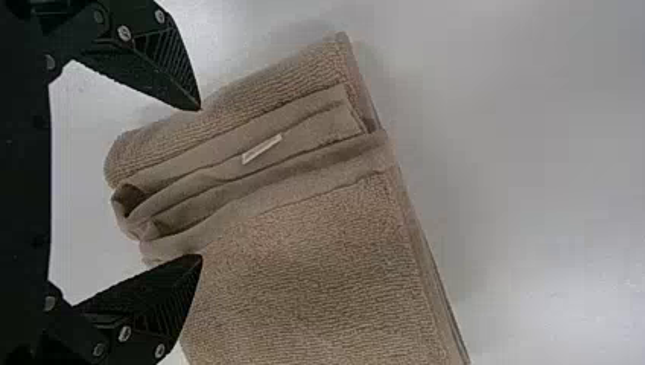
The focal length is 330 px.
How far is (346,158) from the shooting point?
7.43 inches

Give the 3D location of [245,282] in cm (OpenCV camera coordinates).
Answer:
(-5.3, 6.6, 21.4)

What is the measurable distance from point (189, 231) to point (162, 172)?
0.04 m

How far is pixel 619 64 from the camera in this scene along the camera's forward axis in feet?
0.64

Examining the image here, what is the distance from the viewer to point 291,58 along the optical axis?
0.633 ft

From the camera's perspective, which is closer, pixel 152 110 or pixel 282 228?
pixel 282 228

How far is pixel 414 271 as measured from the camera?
0.19 metres

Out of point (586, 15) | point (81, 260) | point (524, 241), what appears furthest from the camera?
point (81, 260)

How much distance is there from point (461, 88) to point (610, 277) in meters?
0.17

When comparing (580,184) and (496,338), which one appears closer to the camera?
(580,184)

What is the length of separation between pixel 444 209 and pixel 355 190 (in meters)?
0.07

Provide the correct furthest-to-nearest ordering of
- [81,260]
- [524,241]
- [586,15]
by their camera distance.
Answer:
[81,260] > [524,241] > [586,15]

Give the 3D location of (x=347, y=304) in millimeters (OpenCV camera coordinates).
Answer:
(12, 74, 197)

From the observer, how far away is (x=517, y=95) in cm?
20.5

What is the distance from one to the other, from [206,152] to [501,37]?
195 mm

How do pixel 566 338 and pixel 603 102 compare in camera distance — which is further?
pixel 566 338

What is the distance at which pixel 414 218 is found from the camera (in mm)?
188

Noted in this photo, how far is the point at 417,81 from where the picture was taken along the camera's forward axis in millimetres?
210

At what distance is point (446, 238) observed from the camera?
230 millimetres

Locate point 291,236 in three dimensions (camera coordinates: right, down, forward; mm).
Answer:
(-22, 34, 203)

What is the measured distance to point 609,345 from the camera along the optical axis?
0.764 ft

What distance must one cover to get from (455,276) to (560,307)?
0.250 feet

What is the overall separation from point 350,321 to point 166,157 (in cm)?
15.4
